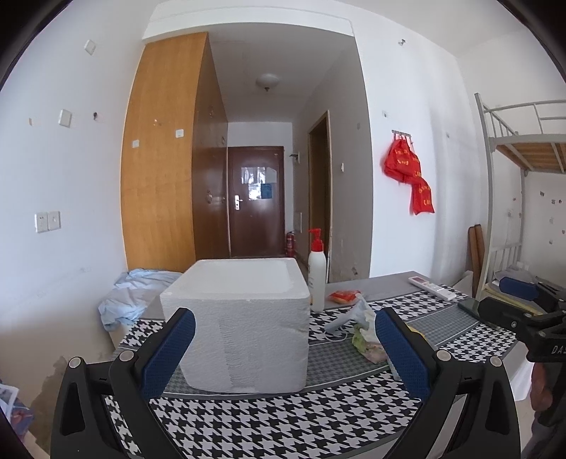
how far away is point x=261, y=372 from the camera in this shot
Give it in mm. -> 249 millimetres.
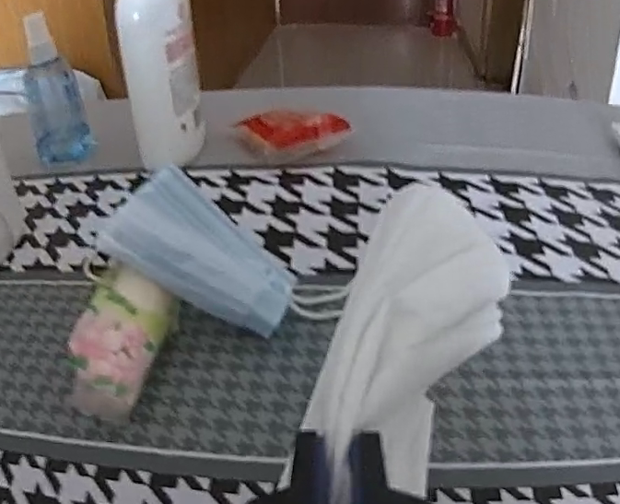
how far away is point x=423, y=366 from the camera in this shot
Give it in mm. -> 129 millimetres.
